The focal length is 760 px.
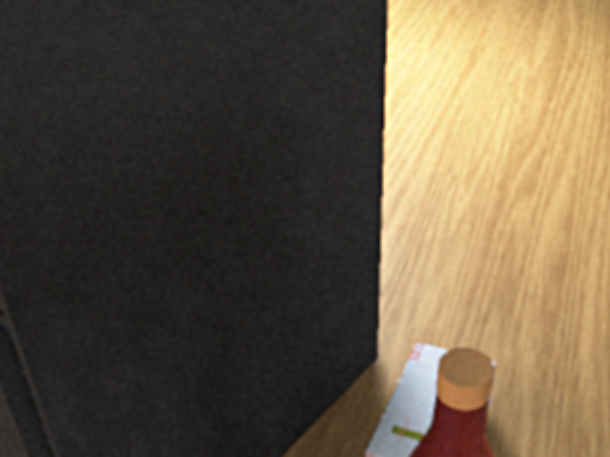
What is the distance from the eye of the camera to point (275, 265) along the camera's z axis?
53.4 centimetres

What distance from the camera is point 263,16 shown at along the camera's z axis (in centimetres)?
43.8

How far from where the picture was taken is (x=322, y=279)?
0.593m

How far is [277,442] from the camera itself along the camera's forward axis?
0.625 metres

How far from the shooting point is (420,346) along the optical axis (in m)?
0.652

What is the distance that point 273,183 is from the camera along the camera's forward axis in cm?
49.9
